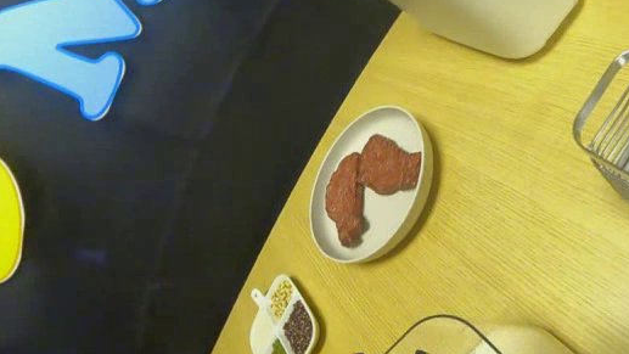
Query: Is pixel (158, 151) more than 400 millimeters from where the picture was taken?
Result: yep
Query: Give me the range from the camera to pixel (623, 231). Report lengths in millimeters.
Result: 201 millimeters
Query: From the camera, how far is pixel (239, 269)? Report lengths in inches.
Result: 28.7 inches
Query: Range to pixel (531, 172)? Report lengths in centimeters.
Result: 28.8 centimeters
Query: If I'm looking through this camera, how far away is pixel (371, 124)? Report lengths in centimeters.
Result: 48.3 centimeters
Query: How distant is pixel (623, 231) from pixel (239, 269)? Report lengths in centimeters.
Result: 65.6 centimeters
